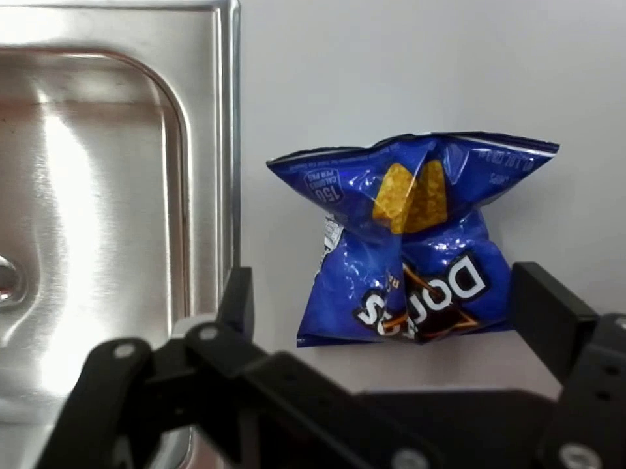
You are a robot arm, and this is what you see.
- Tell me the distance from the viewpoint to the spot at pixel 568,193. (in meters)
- 0.288 m from the camera.
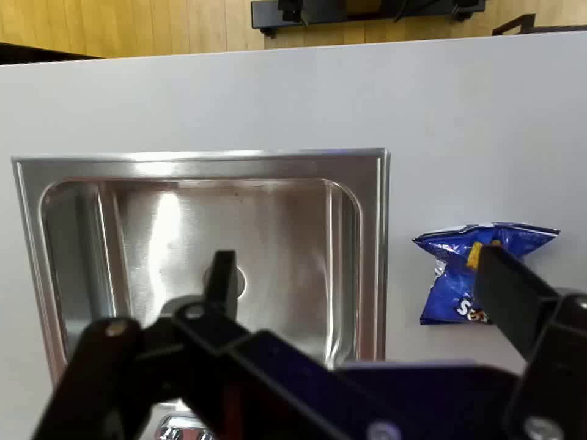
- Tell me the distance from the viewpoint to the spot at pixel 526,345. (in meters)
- 0.132 m from the camera.
